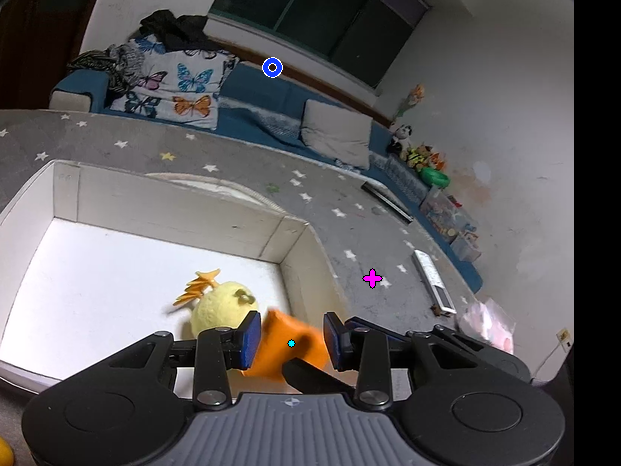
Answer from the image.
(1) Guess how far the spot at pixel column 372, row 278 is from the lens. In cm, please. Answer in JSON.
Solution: {"result_cm": 41}
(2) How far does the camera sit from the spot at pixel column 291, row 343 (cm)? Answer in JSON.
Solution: {"result_cm": 16}
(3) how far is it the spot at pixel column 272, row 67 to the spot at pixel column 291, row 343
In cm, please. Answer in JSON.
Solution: {"result_cm": 229}
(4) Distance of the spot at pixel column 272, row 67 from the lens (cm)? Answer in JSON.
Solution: {"result_cm": 196}
